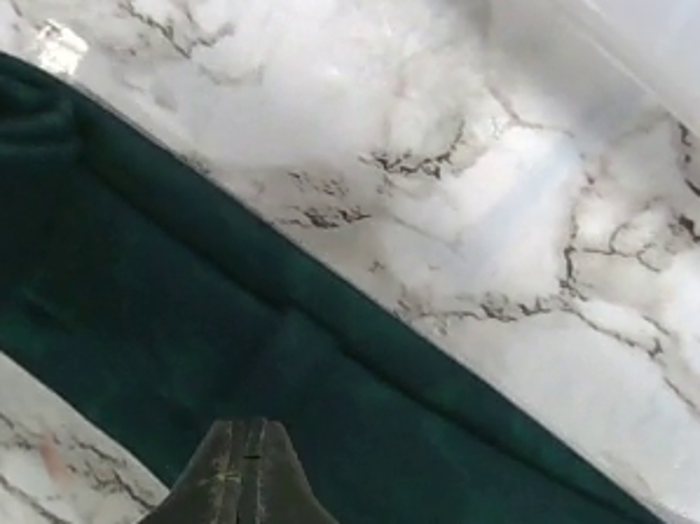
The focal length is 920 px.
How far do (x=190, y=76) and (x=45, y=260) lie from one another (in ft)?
0.166

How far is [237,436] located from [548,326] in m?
0.078

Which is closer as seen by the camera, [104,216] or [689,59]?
[689,59]

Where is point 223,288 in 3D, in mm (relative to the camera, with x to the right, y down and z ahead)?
(-27, 6, 194)

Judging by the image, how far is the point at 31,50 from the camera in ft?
0.663

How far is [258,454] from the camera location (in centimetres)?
12.3

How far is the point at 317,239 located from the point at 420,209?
0.023 m

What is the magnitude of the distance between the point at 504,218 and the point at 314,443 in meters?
0.062

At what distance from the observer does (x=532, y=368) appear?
0.189 metres

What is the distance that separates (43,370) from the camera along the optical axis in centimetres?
21.3

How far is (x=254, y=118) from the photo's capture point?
193 millimetres

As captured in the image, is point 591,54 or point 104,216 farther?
point 104,216

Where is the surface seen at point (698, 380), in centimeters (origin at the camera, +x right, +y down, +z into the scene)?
(6.8, 2.3, 18.2)

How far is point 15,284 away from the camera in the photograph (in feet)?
0.586

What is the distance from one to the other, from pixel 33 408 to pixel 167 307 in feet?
0.166

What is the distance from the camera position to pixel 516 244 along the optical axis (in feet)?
0.609

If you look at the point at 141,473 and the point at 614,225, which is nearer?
the point at 614,225

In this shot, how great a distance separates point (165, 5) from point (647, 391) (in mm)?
126

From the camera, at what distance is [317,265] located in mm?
193

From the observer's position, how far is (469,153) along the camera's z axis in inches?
7.26

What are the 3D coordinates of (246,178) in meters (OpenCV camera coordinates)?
(-0.022, -0.017, 0.196)
